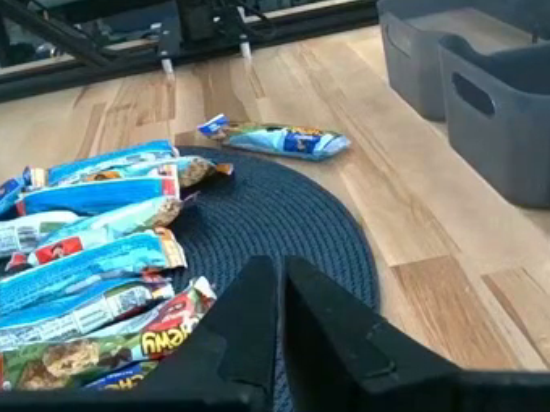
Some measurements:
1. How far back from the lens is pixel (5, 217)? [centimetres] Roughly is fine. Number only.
40
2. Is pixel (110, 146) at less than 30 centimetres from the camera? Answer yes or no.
no
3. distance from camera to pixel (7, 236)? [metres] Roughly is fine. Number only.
0.36
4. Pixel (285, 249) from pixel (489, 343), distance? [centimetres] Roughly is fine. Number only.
13
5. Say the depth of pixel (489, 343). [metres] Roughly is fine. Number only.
0.27
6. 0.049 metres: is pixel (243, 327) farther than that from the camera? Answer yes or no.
yes
